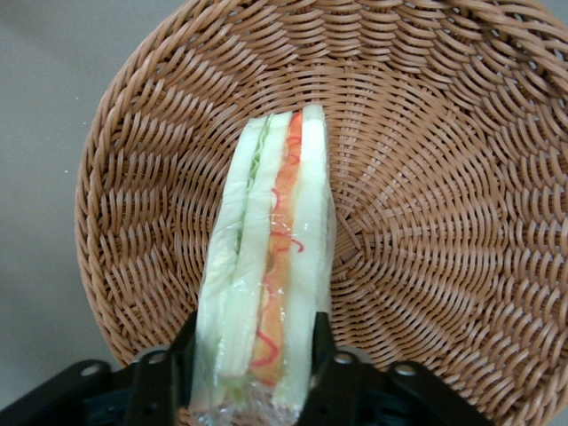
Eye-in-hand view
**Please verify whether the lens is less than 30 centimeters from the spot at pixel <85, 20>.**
yes

